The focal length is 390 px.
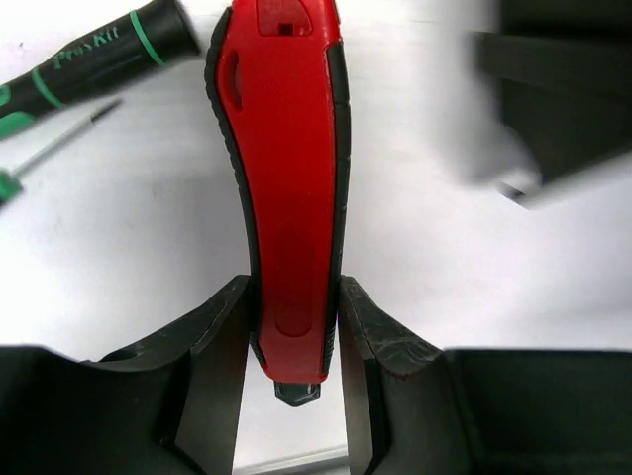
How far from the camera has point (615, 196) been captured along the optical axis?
0.206 meters

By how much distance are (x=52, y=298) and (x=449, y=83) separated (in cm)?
18.8

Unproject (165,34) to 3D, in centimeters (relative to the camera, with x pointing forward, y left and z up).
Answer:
(11.5, 4.5, 6.1)

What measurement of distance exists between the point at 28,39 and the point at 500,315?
0.838ft

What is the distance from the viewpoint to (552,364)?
3.3cm

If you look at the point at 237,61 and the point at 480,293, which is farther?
the point at 480,293

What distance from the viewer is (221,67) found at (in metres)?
0.103

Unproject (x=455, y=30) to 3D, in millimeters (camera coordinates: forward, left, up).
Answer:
(146, -52, 77)

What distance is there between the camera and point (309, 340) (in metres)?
0.142

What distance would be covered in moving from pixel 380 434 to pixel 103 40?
0.126m

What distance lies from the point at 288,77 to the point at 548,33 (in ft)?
0.270

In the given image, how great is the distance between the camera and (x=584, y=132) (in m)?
0.115

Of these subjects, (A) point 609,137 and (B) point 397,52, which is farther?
(B) point 397,52

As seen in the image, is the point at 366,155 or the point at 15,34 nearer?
the point at 15,34

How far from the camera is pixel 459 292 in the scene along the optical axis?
21.6 centimetres

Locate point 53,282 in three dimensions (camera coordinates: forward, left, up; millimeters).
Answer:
(159, 110, -19)

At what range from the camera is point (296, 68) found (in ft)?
0.336

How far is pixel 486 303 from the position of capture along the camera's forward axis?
22.6 cm

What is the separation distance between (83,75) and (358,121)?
0.096 metres

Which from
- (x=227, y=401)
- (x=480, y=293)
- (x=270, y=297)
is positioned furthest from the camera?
(x=480, y=293)

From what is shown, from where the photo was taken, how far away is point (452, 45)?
0.487ft

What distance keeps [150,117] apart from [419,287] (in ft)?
0.494

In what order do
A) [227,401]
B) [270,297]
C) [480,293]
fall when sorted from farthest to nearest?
1. [480,293]
2. [270,297]
3. [227,401]
